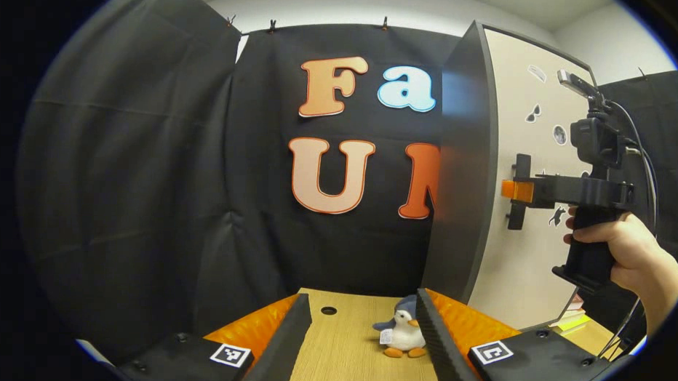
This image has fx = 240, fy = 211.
Distance of the penguin toy at pixel (403,337) from the lens?
a. 48.6 centimetres
b. 31.0 centimetres
c. 76.1 centimetres
d. 19.8 centimetres
a
Tell me how far into the scene the spot at (281,260) sits, measured from the camera.
a. 188.1 centimetres
b. 96.8 centimetres
b
Length of the straight line joining the spot at (313,116) and the door at pixel (528,217)?
a. 129.7 centimetres
b. 203.5 centimetres
c. 82.7 centimetres
d. 319.1 centimetres
c
